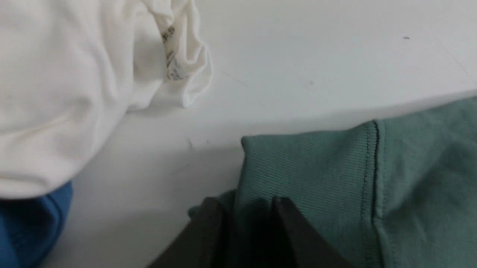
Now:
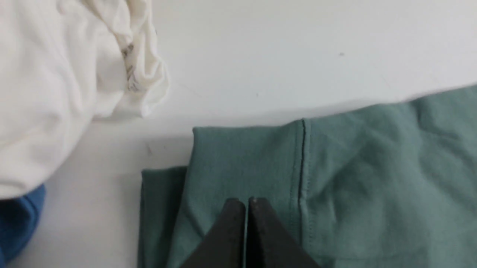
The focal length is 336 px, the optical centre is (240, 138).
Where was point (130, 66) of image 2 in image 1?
[170, 51]
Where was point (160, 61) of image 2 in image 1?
[202, 46]
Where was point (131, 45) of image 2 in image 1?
[171, 28]
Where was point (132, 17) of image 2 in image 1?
out of view
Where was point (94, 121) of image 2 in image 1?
[128, 112]
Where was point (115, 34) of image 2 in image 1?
[155, 14]
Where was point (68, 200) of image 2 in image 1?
[97, 202]
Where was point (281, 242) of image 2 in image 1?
on the gripper
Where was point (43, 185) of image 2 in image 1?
[70, 184]
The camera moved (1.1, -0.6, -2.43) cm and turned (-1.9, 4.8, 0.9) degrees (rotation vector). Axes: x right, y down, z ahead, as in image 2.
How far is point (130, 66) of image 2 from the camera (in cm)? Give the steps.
Same point in image 1: (170, 51)
Lens distortion: small
Without the rotation = (170, 51) rotated by (1.9, -4.8, -0.9) degrees = (138, 38)
Disparity in y = 38 − 66 = -28 px
Pixels from centre = 38 − 138 = -100 px
Depth = (focal length × move down − pixels from centre × move ahead) ÷ disparity = (336 × (-0.6) − (-100) × (-2.43)) ÷ (-28) = (-201.6 − 243) ÷ (-28) = -444.6 ÷ (-28) = 15.9 cm
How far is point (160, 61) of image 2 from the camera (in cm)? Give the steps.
Same point in image 1: (202, 46)
Lens distortion: small
Without the rotation = (202, 46) rotated by (1.9, -4.8, -0.9) degrees = (171, 33)
Disparity in y = 33 − 61 = -28 px
Pixels from centre = 33 − 138 = -105 px
Depth = (focal length × move down − pixels from centre × move ahead) ÷ disparity = (336 × (-0.6) − (-105) × (-2.43)) ÷ (-28) = (-201.6 − 255.15) ÷ (-28) = -456.75 ÷ (-28) = 16.3 cm
